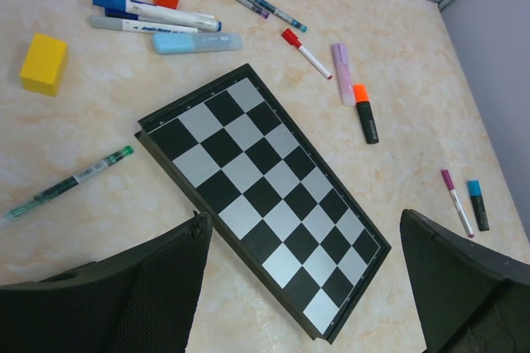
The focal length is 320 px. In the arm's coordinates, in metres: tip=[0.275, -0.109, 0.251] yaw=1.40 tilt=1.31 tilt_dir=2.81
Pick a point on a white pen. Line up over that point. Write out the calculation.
White pen: pixel (101, 22)
Where the gripper would land: (193, 268)
Offset right in the picture ≈ -0.139 m
Offset up in the picture ≈ 0.255 m
Picture right, in the arm's axes = (cos(yaw), sin(yaw)) = (cos(1.40), sin(1.40)) = (0.170, 0.985)
Picture up, in the arm's axes = (-sin(yaw), cos(yaw)) = (-0.985, 0.170)
Move = offset right × picture right + offset up × picture up = -0.139 × (0.170, 0.985) + 0.255 × (-0.985, 0.170) = (-0.275, -0.094) m
Target = tip + move = (0.275, -0.109) + (-0.275, -0.094) = (0.000, -0.203) m
Length of the move = √((-0.275)² + (-0.094)²) = 0.291 m
Lined up to begin with (within 0.02 m)? 0.291 ≥ 0.02, so no
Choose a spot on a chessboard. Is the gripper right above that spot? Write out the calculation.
Chessboard: pixel (230, 146)
Where the gripper would land: (193, 268)
Offset right in the picture ≈ 0.013 m
Offset up in the picture ≈ 0.129 m
Picture right, in the arm's axes = (cos(yaw), sin(yaw)) = (cos(1.40), sin(1.40)) = (0.170, 0.985)
Picture up, in the arm's axes = (-sin(yaw), cos(yaw)) = (-0.985, 0.170)
Move = offset right × picture right + offset up × picture up = 0.013 × (0.170, 0.985) + 0.129 × (-0.985, 0.170) = (-0.125, 0.035) m
Target = tip + move = (0.275, -0.109) + (-0.125, 0.035) = (0.150, -0.074) m
Length of the move = √((-0.125)² + 0.035²) = 0.130 m
Lined up (within 0.02 m)? 0.130 ≥ 0.02, so no
